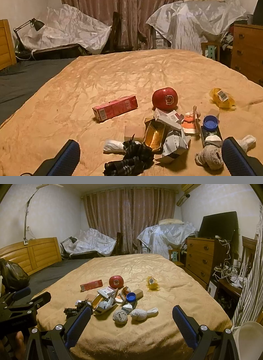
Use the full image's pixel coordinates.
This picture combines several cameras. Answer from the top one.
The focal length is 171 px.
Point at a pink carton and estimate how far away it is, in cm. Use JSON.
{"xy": [115, 106], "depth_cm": 48.2}
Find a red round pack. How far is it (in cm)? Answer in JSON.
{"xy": [165, 99], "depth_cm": 48.6}
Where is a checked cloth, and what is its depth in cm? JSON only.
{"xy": [128, 159], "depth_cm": 29.3}
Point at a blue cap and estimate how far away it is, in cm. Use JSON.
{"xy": [210, 123], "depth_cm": 39.9}
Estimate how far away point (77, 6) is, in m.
2.261
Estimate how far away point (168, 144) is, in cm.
32.9
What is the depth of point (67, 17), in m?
1.966
